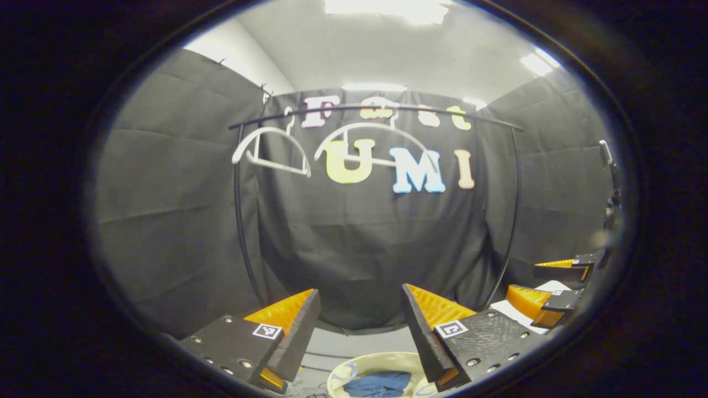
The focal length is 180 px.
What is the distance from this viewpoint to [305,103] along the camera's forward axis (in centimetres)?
118.3

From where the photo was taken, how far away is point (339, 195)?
99.6cm

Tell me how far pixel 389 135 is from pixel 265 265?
1264 mm

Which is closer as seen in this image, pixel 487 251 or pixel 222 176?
pixel 222 176

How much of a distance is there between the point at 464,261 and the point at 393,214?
768 mm

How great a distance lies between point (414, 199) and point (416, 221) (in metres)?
0.15

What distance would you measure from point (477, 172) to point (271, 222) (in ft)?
4.65

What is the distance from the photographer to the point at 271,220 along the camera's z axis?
3.284ft

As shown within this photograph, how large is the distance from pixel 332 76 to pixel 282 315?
11.399 feet

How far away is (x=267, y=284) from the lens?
1.02 metres

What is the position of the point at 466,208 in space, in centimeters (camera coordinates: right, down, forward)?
(74.8, 6.2, 101.5)

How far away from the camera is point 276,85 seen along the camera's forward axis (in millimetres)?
2051

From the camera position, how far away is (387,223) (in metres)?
0.97

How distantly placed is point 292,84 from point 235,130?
2.64 m

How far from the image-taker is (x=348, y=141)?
3.541 ft

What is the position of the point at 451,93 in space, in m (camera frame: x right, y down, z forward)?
(1.774, -2.213, 2.292)

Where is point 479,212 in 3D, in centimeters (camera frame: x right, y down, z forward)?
(91.5, 9.9, 105.4)

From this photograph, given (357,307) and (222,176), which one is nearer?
(222,176)

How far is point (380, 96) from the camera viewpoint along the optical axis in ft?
3.74

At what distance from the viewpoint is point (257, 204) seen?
1.05 meters
